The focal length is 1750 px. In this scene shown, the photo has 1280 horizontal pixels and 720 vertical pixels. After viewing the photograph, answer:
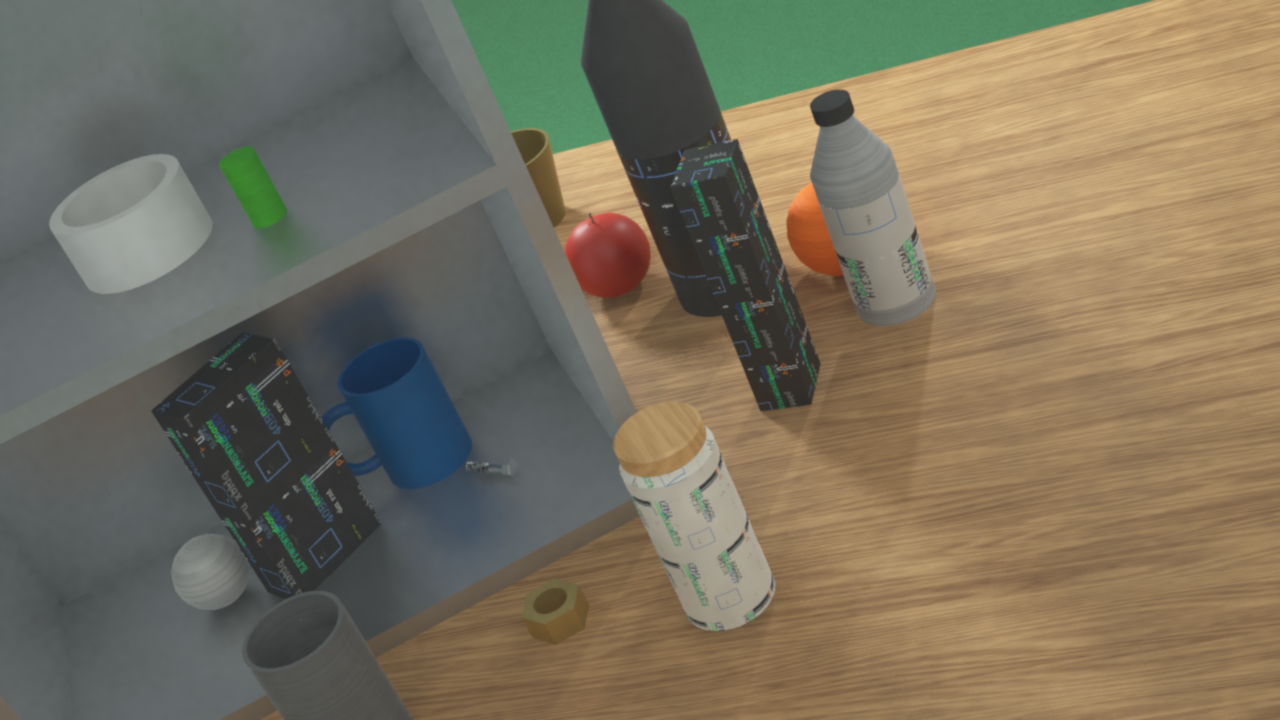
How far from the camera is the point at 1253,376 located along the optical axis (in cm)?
114.9

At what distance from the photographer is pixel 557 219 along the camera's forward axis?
1658 millimetres

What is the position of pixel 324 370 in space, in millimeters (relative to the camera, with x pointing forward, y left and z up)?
(1389, 250, -8)

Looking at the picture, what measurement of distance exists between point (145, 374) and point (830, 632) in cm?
57.7

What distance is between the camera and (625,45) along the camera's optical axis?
1306 mm

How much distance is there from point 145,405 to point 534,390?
303 mm

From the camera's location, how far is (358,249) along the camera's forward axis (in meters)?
1.097

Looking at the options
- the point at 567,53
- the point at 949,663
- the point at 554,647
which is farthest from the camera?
the point at 567,53

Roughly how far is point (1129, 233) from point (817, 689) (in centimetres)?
47.5

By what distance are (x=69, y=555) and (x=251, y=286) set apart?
0.416 meters

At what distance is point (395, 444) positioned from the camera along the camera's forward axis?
1.333 metres

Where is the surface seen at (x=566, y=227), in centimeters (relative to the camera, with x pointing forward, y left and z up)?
(165.0, 6.9, 12.5)

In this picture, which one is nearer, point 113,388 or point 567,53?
point 113,388

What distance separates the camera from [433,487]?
1351mm

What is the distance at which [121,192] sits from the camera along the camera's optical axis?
1.201 meters

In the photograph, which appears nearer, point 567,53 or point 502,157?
point 502,157

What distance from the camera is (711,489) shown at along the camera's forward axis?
1070 millimetres
